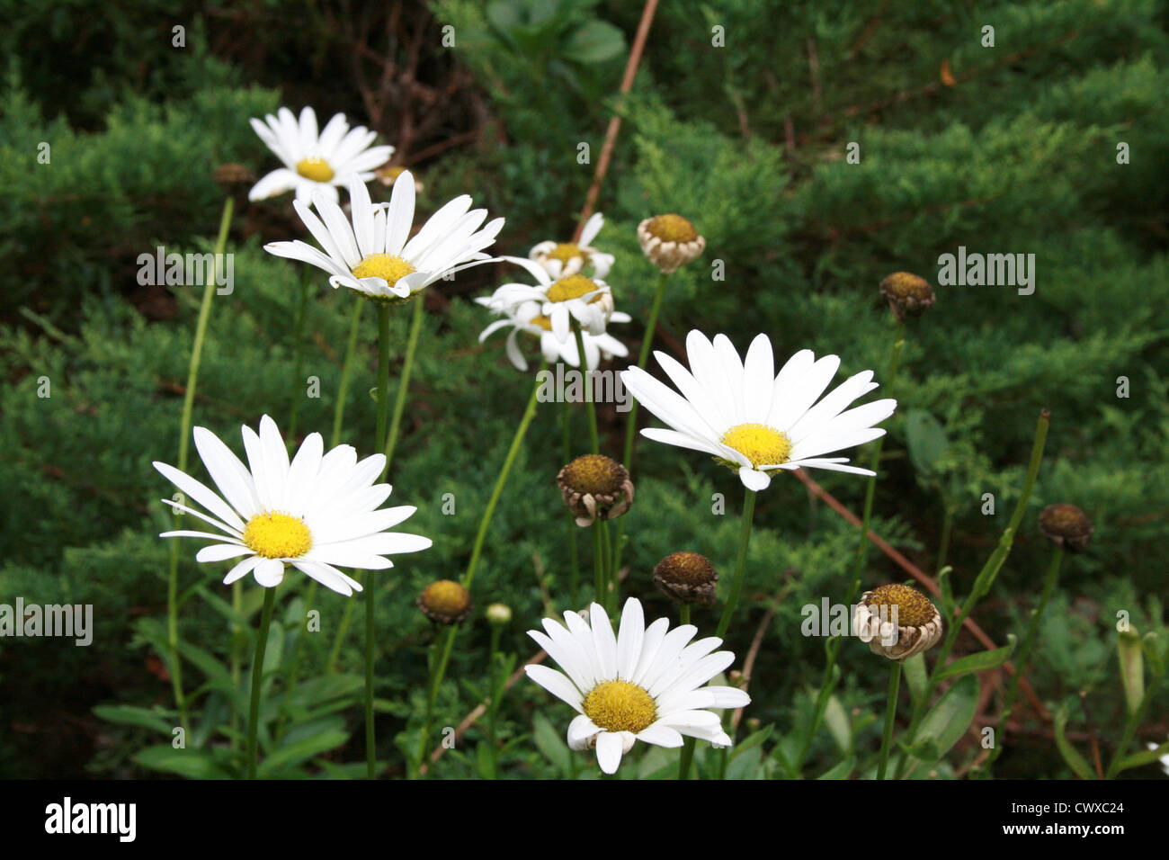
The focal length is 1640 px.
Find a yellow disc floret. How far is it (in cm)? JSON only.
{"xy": [620, 707], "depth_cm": 40.1}
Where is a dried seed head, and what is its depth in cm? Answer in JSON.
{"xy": [896, 622], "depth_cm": 39.6}
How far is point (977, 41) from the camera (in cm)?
77.5
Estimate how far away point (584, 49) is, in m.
0.736
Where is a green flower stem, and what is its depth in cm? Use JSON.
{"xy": [185, 450], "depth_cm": 53.7}
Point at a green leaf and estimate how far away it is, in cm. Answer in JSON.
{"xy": [945, 723], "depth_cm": 47.0}
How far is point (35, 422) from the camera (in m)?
0.643
